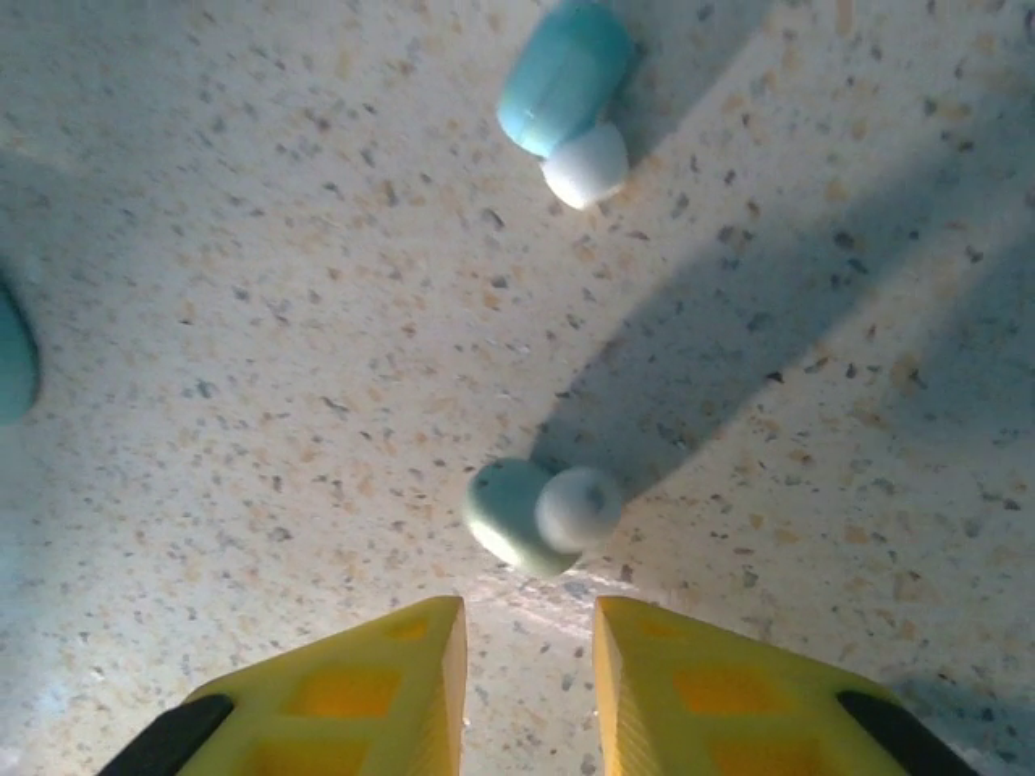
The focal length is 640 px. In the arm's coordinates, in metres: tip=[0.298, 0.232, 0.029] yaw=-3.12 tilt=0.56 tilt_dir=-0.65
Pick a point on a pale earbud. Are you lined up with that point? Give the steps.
Pale earbud: at (542, 514)
Going straight down, the gripper lands at: (576, 582)
Offset right in the picture: about -0.002 m
Offset up in the picture: about 0.015 m
Picture right, in the arm's axes = (cos(yaw), sin(yaw)) = (cos(-3.12), sin(-3.12)) = (-1.000, -0.022)
Picture up, in the arm's axes = (-sin(yaw), cos(yaw)) = (0.022, -1.000)
Move = offset right * picture right + offset up * picture up = -0.002 * (-1.000, -0.022) + 0.015 * (0.022, -1.000) = (0.002, -0.015) m
Goal = tip + move = (0.298, 0.232) + (0.002, -0.015) = (0.300, 0.217) m
Distance to move = sqrt(0.002^2 + (-0.015)^2) = 0.015 m
Lined up (within 0.02 m)? 0.015 < 0.02, so yes
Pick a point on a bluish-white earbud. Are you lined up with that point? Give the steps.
Bluish-white earbud: at (566, 97)
Going straight down, the gripper lands at: (576, 582)
Offset right in the picture: about 0.005 m
Offset up in the picture: about 0.075 m
Picture right, in the arm's axes = (cos(yaw), sin(yaw)) = (cos(-3.12), sin(-3.12)) = (-1.000, -0.022)
Picture up, in the arm's axes = (-sin(yaw), cos(yaw)) = (0.022, -1.000)
Move = offset right * picture right + offset up * picture up = 0.005 * (-1.000, -0.022) + 0.075 * (0.022, -1.000) = (-0.003, -0.075) m
Goal = tip + move = (0.298, 0.232) + (-0.003, -0.075) = (0.295, 0.157) m
Distance to move = sqrt((-0.003)^2 + (-0.075)^2) = 0.075 m
Lined up (within 0.02 m)? 0.075 >= 0.02, so no
